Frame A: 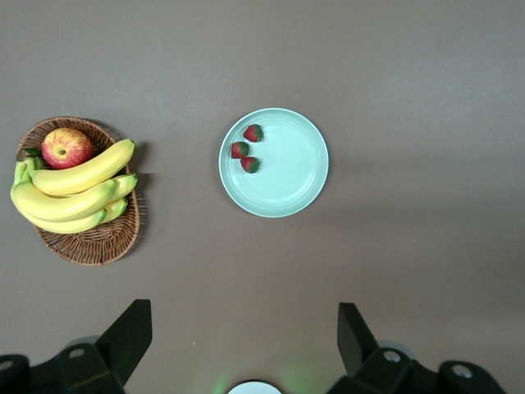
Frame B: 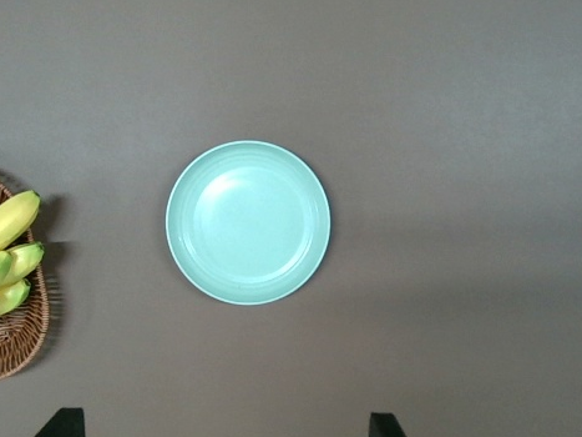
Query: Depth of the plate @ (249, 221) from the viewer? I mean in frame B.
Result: 603 mm.
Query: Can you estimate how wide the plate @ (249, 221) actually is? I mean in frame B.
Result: 200 mm.
